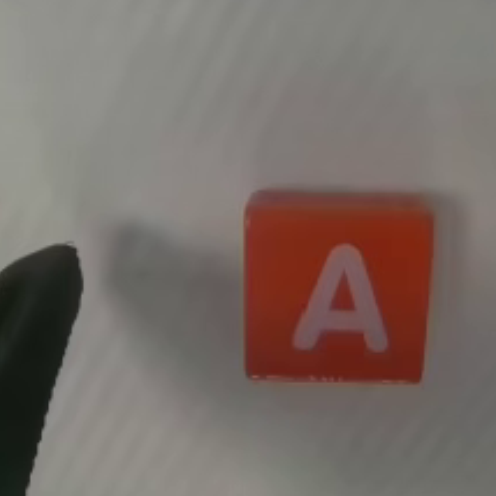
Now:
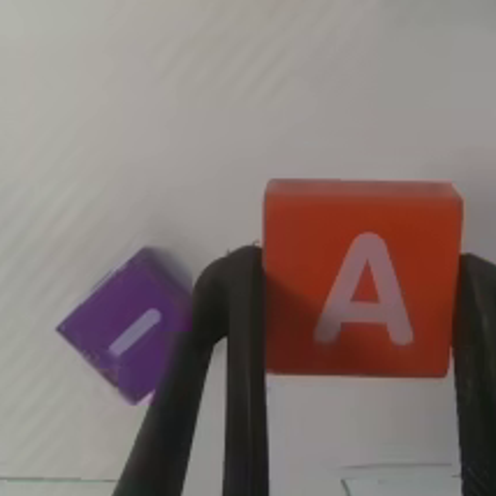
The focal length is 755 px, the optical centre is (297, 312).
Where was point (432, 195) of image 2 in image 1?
moved
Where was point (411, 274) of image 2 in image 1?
moved
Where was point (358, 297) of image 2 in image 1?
moved
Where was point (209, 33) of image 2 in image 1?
out of view
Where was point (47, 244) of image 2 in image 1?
out of view
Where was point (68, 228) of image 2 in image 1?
out of view
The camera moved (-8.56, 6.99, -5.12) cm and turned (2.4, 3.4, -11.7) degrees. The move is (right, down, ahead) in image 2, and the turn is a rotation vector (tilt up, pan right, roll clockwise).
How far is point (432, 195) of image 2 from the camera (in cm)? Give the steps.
Same point in image 1: it moved, so can't triangulate
Depth ≈ 11.6 cm
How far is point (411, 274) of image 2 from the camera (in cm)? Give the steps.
Same point in image 1: it moved, so can't triangulate
Depth ≈ 11.7 cm
